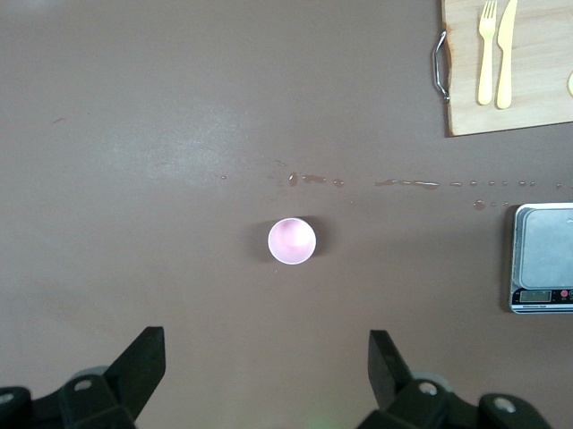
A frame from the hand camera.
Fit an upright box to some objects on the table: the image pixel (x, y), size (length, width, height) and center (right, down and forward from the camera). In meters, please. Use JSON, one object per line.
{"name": "pink cup", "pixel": [291, 241], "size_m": [0.079, 0.065, 0.061], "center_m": [0.010, 0.045, 0.617]}

